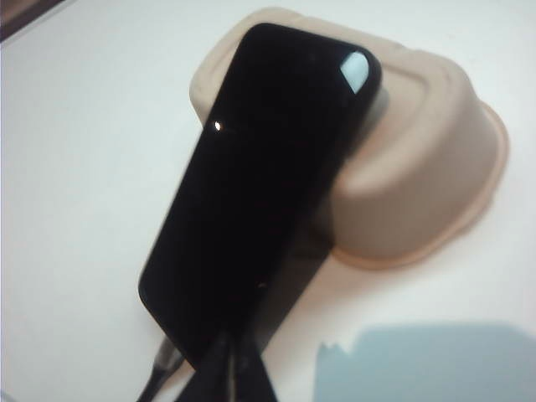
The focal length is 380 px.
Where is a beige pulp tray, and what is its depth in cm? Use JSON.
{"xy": [421, 177], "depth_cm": 15.6}
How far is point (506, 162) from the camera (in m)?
0.185
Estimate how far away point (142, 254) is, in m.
0.254
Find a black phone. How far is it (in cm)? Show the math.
Position in the image: (298, 90)
Endpoints: (179, 349), (322, 37)
Span in pixels = √((322 - 179)² + (349 - 37)²) = 343 px
Physical span ≈ 15.9 cm
Depth = focal length × physical span / span in pixels = 380 × 15.9 / 343 = 17.6 cm
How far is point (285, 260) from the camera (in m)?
0.164
